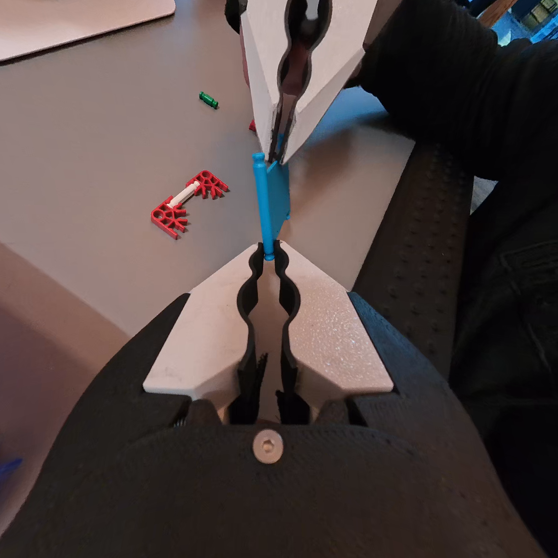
**Question:** Is the small green rod at [208, 100] less than 0.5 m out from the lens? Answer yes or no.
**Answer:** yes

**Question:** What's the z-distance of the white rod at [184, 194] from the camera?
**Answer:** The white rod at [184, 194] sits about 0.181 m away.

**Question:** What's the camera-distance offset of the grey table at [67, 132] beyond the blue rod at [263, 204]?
**Answer:** The gap is 0.041 m.

**Question:** Taking 0.4 m as the threshold, is the flat blue panel at [279, 194] beyond it from the camera? Answer yes or no.
**Answer:** no

**Question:** depth of point [37, 37]
**Answer:** 0.177 m or so.

**Question:** Who is nearer to the camera, the dark sleeve at [442, 83] or point [435, 420]?
**Answer:** Point [435, 420] is in front.

**Question:** How much distance separates the camera from point [495, 211]?
**Answer:** Point [495, 211] sits about 0.284 m away.

